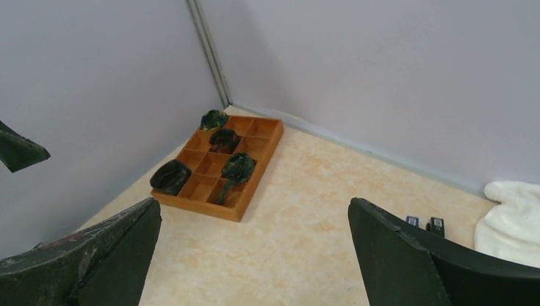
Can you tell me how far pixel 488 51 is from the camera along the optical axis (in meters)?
0.557

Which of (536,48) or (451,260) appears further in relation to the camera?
(536,48)

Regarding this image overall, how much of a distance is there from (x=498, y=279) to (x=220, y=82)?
1140 millimetres

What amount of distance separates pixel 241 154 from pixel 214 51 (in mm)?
419

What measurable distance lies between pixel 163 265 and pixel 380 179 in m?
0.564

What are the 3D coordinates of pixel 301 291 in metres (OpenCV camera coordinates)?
(0.063, 0.278, 0.632)

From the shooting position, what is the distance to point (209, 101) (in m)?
1.153

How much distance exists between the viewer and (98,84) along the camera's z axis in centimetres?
82.6

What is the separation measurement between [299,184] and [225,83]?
517 millimetres

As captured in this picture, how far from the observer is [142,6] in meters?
0.846

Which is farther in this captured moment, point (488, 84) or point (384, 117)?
point (384, 117)

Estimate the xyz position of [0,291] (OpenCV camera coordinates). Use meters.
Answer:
(-0.049, 0.025, 0.055)

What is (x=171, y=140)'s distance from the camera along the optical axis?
3.533ft

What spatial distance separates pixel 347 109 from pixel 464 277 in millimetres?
819

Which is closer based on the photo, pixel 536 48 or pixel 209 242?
pixel 536 48

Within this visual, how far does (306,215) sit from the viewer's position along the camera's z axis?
0.760m

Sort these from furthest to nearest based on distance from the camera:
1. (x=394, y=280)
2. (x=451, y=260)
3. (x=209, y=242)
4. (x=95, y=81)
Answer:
1. (x=95, y=81)
2. (x=209, y=242)
3. (x=394, y=280)
4. (x=451, y=260)

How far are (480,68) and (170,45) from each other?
2.613 ft

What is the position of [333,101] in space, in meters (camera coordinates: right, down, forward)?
(0.173, -0.138, 0.869)

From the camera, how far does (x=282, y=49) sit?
0.870 metres

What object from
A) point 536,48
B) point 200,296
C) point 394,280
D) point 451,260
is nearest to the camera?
point 451,260

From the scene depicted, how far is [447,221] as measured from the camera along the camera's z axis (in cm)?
68.2

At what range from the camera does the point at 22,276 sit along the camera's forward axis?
6.1 centimetres
